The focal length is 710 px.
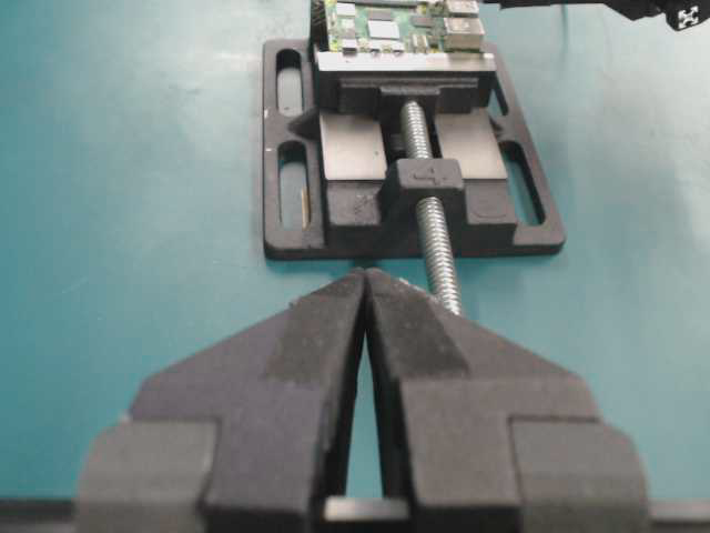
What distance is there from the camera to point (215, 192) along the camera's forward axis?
404mm

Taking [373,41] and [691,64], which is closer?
[373,41]

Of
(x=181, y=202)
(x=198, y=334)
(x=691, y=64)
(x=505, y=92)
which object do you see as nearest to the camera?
(x=198, y=334)

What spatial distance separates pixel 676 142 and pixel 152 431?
1.526ft

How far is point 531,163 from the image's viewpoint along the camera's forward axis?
42.2 cm

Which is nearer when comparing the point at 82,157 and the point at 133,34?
the point at 82,157

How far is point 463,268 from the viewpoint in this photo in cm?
38.0

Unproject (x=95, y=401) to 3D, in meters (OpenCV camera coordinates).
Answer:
(-0.110, 0.062, 0.316)

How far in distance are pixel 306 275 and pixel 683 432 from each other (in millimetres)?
197

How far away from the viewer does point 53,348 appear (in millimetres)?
331

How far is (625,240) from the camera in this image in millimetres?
402

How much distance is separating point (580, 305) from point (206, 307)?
0.193 meters

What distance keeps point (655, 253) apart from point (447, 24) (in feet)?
0.578

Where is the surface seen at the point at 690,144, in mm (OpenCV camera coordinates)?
(229, -78, 462)

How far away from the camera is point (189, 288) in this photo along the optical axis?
0.359 m

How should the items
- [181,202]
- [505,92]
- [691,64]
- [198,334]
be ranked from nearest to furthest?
[198,334] < [181,202] < [505,92] < [691,64]

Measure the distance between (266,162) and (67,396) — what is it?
17.0 centimetres

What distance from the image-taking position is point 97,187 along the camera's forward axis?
400 mm

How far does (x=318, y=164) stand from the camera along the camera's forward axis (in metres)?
0.407

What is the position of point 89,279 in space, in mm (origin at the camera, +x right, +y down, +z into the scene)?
(-128, 8, 358)

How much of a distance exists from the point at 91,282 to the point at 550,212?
9.86 inches

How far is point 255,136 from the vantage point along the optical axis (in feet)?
1.442
